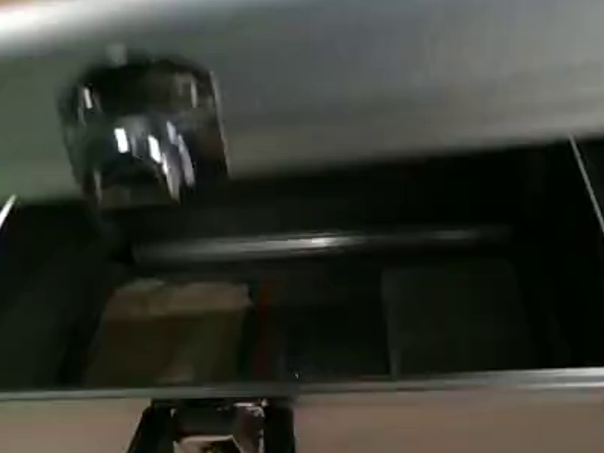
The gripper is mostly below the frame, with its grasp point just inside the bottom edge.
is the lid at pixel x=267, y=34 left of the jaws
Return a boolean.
False
